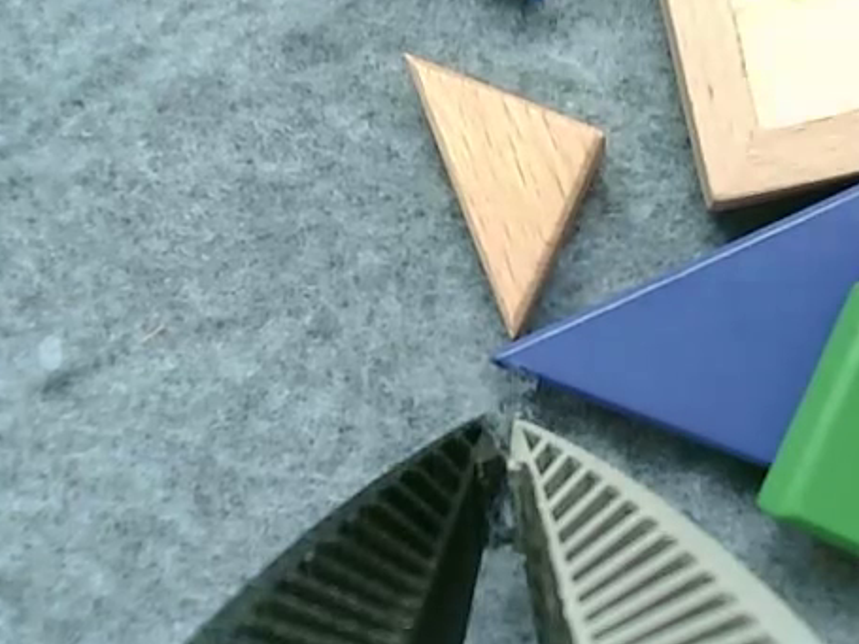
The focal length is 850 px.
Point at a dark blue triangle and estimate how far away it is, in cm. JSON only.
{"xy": [733, 333], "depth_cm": 12.6}
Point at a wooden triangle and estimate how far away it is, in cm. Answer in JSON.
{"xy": [518, 180], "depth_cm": 13.2}
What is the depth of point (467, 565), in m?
0.112
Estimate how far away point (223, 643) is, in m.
0.084
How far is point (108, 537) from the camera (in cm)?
14.1
